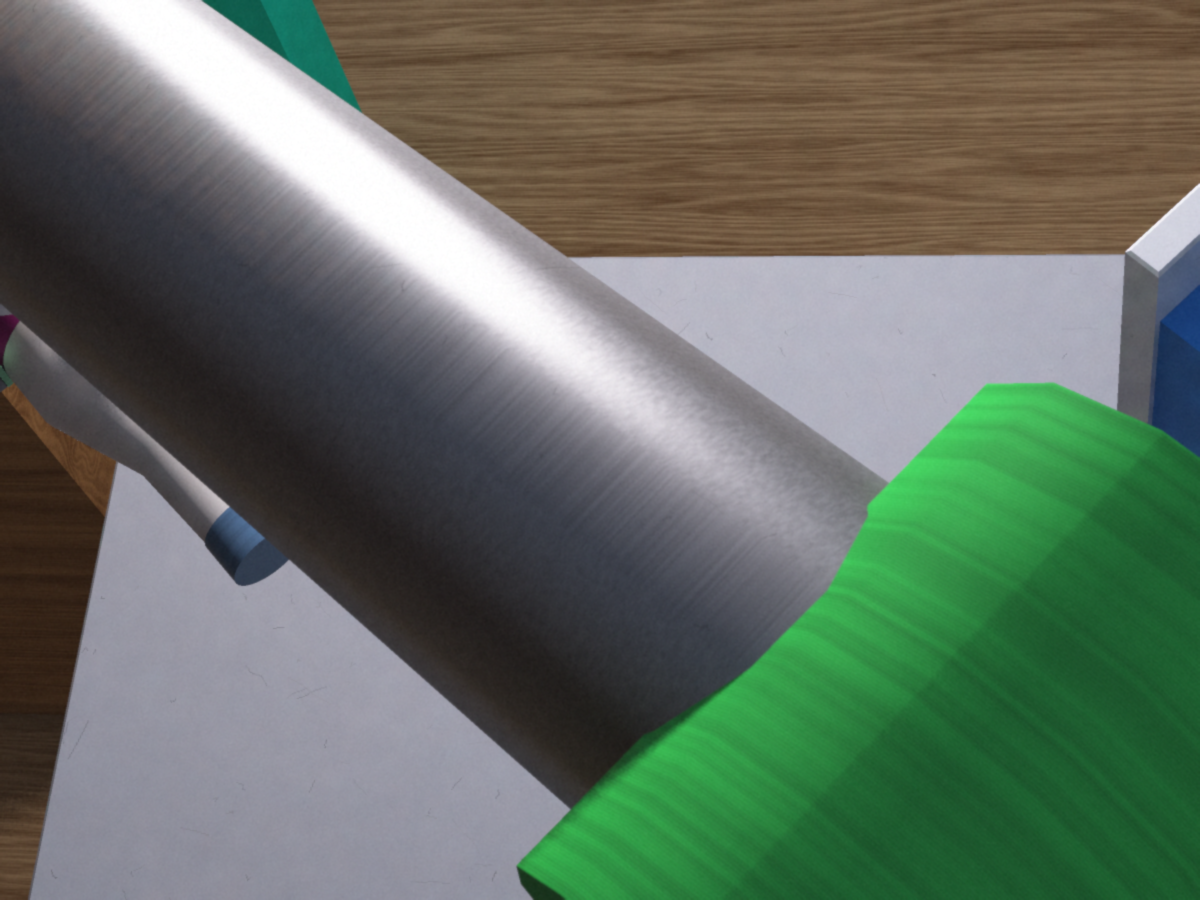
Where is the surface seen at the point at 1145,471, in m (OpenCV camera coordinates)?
(0.083, 0.003, 0.366)

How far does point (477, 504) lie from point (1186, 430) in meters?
0.348

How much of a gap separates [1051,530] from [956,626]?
0.021m

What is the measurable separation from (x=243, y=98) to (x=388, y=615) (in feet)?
0.383

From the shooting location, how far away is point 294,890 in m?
1.117

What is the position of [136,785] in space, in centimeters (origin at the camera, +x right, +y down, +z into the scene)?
(-22.3, 16.1, 115.4)

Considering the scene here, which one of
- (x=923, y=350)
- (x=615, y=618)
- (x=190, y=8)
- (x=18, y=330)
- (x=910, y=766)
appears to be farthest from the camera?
(x=923, y=350)

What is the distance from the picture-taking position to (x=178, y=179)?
1.545 feet

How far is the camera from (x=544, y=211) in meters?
1.982

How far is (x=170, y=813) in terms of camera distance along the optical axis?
1.145 m

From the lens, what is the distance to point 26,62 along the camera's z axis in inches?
19.70

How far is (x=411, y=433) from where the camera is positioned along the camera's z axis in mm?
426

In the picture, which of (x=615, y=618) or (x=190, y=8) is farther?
(x=190, y=8)

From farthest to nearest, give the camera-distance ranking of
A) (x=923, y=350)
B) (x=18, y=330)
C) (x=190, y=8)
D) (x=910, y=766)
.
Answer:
(x=923, y=350), (x=18, y=330), (x=190, y=8), (x=910, y=766)

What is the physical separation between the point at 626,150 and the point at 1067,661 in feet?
5.463

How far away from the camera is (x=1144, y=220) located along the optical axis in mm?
1884

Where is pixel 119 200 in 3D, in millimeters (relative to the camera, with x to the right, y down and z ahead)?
(-95, -49, 475)

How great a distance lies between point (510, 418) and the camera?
1.374 ft

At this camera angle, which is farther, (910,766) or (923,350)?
(923,350)

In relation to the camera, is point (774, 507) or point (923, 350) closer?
point (774, 507)

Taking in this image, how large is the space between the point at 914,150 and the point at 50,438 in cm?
82.6

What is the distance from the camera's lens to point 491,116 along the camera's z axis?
2.034 metres

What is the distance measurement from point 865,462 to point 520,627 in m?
0.773
